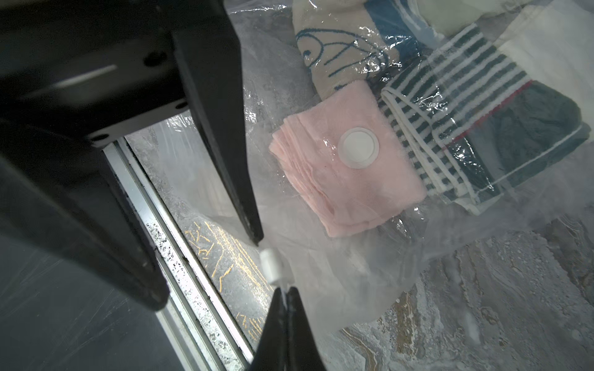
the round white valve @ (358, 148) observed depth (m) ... 0.287
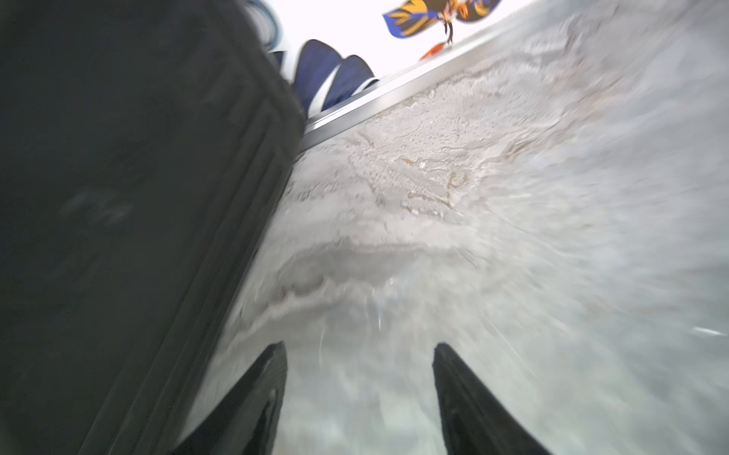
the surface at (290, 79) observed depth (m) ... 0.253
